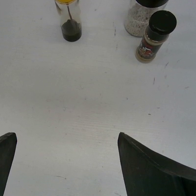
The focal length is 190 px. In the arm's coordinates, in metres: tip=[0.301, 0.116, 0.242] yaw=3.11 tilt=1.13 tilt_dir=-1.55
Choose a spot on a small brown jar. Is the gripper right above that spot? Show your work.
Small brown jar: pixel (155, 37)
Going straight down, the gripper lands at: (83, 152)
Error right in the image ~ 0.124 m
Error up in the image ~ 0.176 m
Image right, in the arm's axes = (cos(yaw), sin(yaw)) = (cos(3.11), sin(3.11)) = (-1.000, 0.032)
Image up, in the arm's axes = (-sin(yaw), cos(yaw)) = (-0.032, -1.000)
Move = error right * image right + error up * image up = 0.124 * (-1.000, 0.032) + 0.176 * (-0.032, -1.000) = (-0.130, -0.172) m
Goal = tip + move = (0.301, 0.116) + (-0.130, -0.172) = (0.171, -0.056) m
Length of the move = sqrt((-0.130)**2 + (-0.172)**2) = 0.216 m
Lined up (within 0.02 m)? 0.216 >= 0.02, so no
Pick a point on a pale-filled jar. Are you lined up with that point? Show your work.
Pale-filled jar: pixel (143, 15)
Going straight down, the gripper lands at: (83, 152)
Error right in the image ~ 0.115 m
Error up in the image ~ 0.238 m
Image right, in the arm's axes = (cos(yaw), sin(yaw)) = (cos(3.11), sin(3.11)) = (-1.000, 0.032)
Image up, in the arm's axes = (-sin(yaw), cos(yaw)) = (-0.032, -1.000)
Move = error right * image right + error up * image up = 0.115 * (-1.000, 0.032) + 0.238 * (-0.032, -1.000) = (-0.123, -0.234) m
Goal = tip + move = (0.301, 0.116) + (-0.123, -0.234) = (0.178, -0.118) m
Length of the move = sqrt((-0.123)**2 + (-0.234)**2) = 0.264 m
Lined up (within 0.02 m)? 0.264 >= 0.02, so no
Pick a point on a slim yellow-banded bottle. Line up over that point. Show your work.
Slim yellow-banded bottle: pixel (68, 17)
Going straight down, the gripper lands at: (83, 152)
Error right in the image ~ -0.019 m
Error up in the image ~ 0.234 m
Image right, in the arm's axes = (cos(yaw), sin(yaw)) = (cos(3.11), sin(3.11)) = (-1.000, 0.032)
Image up, in the arm's axes = (-sin(yaw), cos(yaw)) = (-0.032, -1.000)
Move = error right * image right + error up * image up = -0.019 * (-1.000, 0.032) + 0.234 * (-0.032, -1.000) = (0.012, -0.235) m
Goal = tip + move = (0.301, 0.116) + (0.012, -0.235) = (0.313, -0.119) m
Length of the move = sqrt(0.012**2 + (-0.235)**2) = 0.235 m
Lined up to begin with (within 0.02 m)? 0.235 >= 0.02, so no
